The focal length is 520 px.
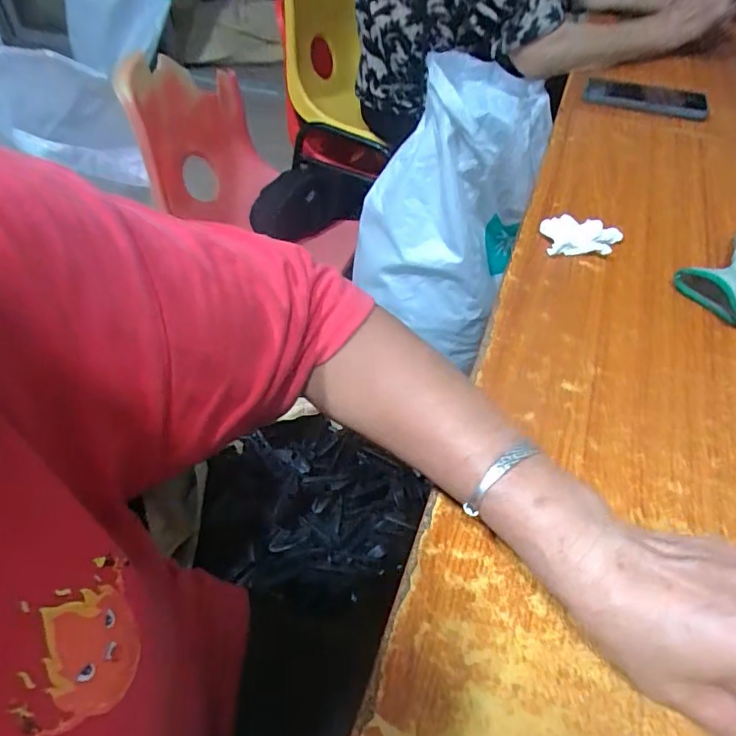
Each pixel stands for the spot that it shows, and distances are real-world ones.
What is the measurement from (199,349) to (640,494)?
29.2cm

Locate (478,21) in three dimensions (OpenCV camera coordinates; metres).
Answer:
(0.193, -0.602, 0.909)

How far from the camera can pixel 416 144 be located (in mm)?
788

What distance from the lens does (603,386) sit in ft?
1.323

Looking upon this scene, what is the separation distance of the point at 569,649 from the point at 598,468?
12.1 centimetres

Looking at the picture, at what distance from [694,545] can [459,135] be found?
566mm

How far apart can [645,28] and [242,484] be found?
974 mm

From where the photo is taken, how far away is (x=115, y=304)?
0.211 m

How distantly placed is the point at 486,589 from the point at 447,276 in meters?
0.558

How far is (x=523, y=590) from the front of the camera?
298 mm

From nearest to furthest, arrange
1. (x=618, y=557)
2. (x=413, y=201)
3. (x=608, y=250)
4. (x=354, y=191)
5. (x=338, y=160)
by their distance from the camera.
(x=618, y=557) < (x=608, y=250) < (x=413, y=201) < (x=354, y=191) < (x=338, y=160)

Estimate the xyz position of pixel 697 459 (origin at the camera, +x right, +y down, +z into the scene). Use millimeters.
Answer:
(227, 63, 361)

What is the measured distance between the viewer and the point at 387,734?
0.253 metres

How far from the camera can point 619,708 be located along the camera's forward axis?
0.262 meters

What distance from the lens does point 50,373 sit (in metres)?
0.196

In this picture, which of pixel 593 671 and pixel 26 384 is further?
pixel 593 671

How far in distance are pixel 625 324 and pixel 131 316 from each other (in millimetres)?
407

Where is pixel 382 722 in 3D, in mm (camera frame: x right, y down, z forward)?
(7, 173, 255)

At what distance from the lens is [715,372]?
1.364 ft

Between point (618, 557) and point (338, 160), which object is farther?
point (338, 160)

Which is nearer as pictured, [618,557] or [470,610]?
[618,557]

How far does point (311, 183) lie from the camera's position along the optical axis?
1018mm

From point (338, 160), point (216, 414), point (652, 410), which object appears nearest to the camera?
point (216, 414)
